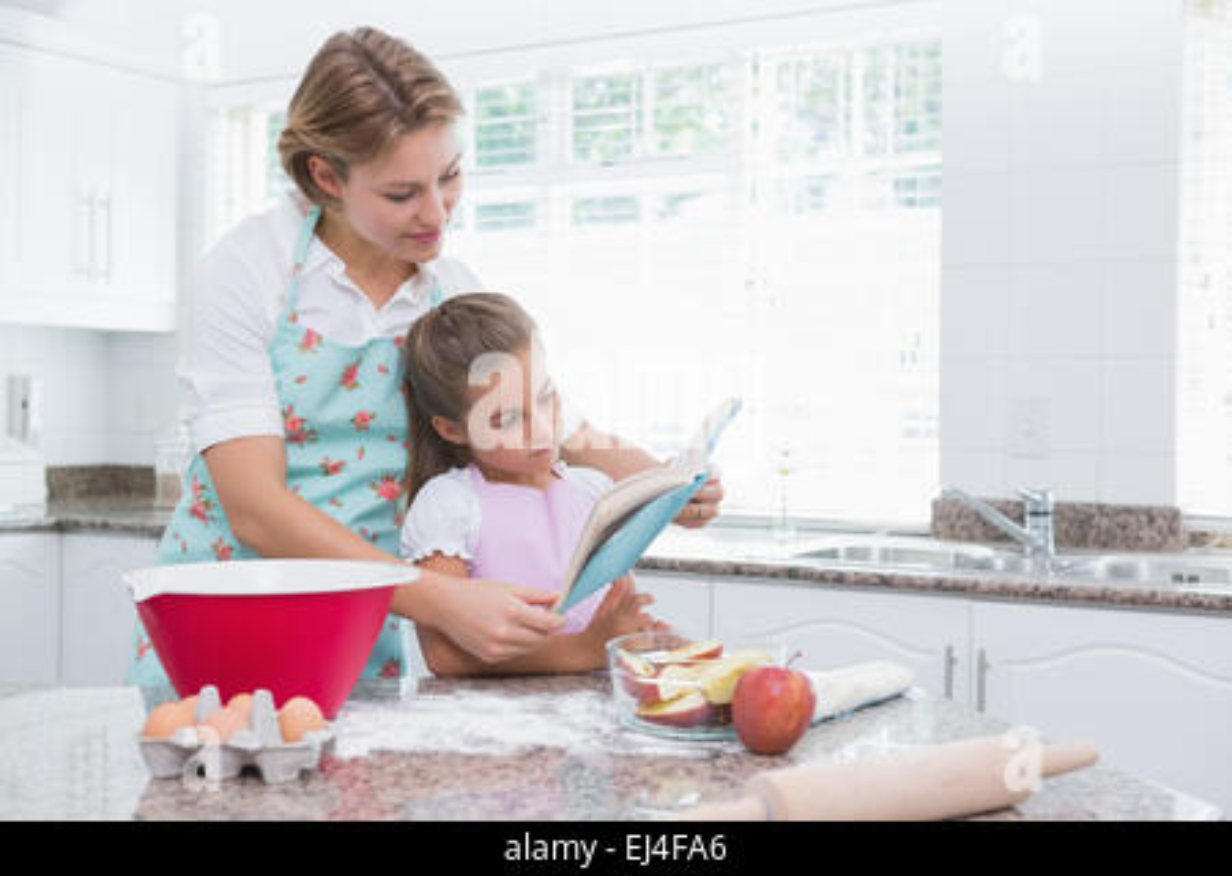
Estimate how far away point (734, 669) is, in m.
1.100
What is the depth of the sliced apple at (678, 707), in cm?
110.5
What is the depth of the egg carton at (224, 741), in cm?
97.4
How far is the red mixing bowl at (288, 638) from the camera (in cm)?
106.7
